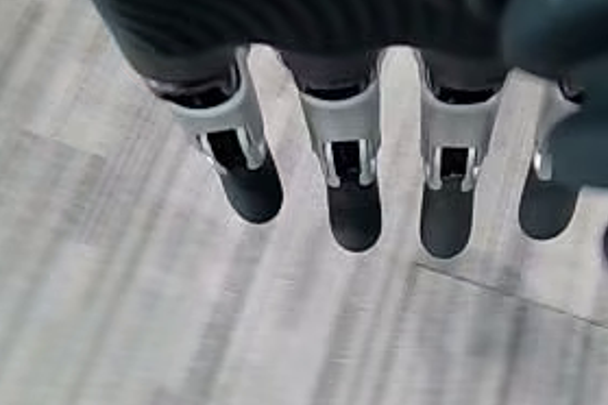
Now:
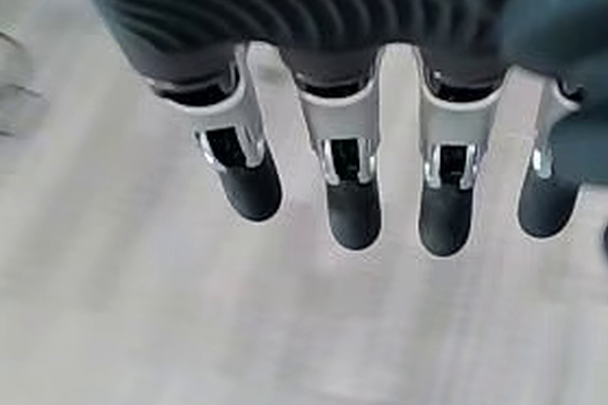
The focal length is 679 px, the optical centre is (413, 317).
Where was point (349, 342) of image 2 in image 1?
[91, 91]
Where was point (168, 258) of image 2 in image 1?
out of view
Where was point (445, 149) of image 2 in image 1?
on the gripper
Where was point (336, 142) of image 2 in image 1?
on the gripper
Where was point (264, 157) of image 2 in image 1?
on the gripper
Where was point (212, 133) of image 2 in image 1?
on the gripper
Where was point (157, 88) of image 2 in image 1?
on the gripper
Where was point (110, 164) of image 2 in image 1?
out of view
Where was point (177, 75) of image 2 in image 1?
on the gripper
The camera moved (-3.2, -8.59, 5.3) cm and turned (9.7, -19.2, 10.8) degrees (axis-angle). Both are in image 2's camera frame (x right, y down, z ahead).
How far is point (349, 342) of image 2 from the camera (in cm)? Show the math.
In image 1: (91, 91)
Lens distortion: small
With the camera's turn undone = (91, 91) rotated by (-9.7, 19.2, -10.8) degrees = (324, 264)
Shift in y = 264 - 342 = -78 px
Pixels from centre = 264 - 317 = -53 px
Depth = (focal length · move down - pixels from centre · move ahead) / shift = (679 · (-8.59) - (-53) · 5.3) / (-78) = (-5832.61 - (-280.9)) / (-78) = -5551.71 / (-78) = 71.2 cm
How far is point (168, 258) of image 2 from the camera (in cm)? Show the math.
In image 1: out of view, so can't triangulate
Depth by eye ≈ 83.3 cm
